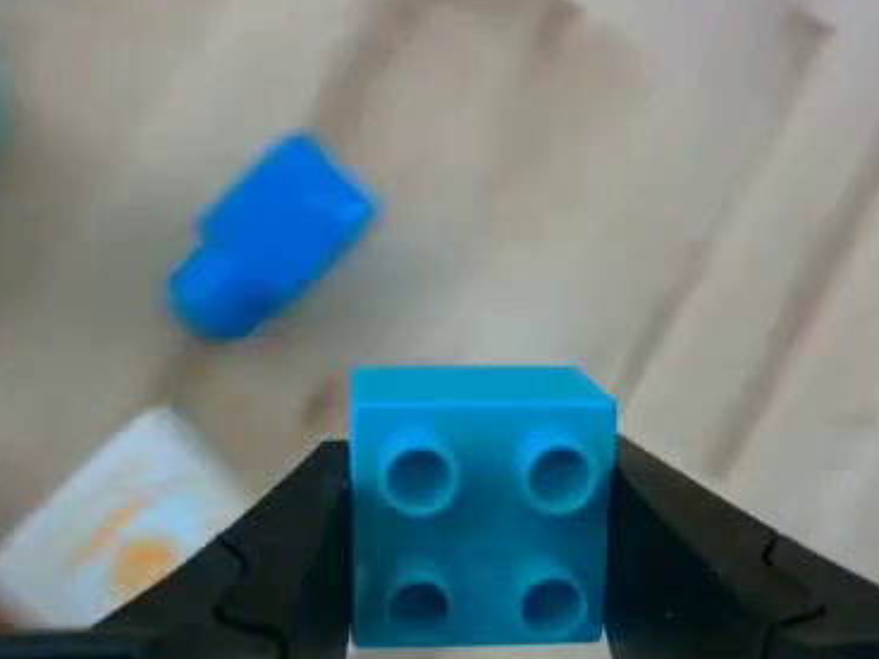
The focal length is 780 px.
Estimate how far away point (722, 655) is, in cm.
6.6
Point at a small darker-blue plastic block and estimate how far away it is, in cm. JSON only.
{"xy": [268, 237], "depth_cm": 20.9}
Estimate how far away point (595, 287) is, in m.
0.252
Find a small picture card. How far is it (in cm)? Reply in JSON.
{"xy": [99, 524], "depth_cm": 21.5}
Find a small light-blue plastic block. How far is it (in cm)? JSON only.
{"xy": [483, 536], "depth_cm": 9.0}
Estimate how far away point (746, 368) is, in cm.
25.7
